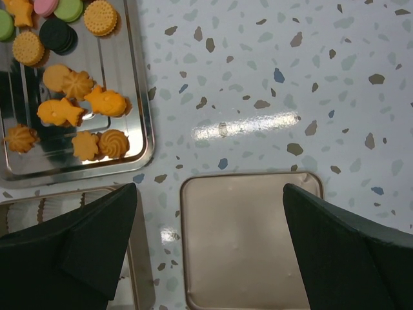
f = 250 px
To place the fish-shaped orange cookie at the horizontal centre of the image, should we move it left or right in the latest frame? Right.
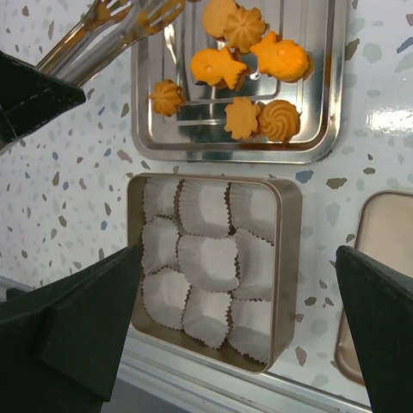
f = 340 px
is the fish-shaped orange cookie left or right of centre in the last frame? Right.
